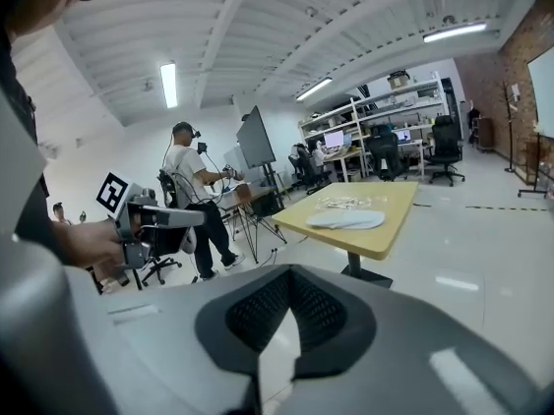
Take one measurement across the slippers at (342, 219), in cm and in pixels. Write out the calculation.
True size: about 29.4 cm
Edge pixels: (307, 219), (384, 219)
Apparent size = 384 - 307 = 77 px
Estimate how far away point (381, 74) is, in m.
2.646
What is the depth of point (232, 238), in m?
2.298
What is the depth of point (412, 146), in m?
2.384
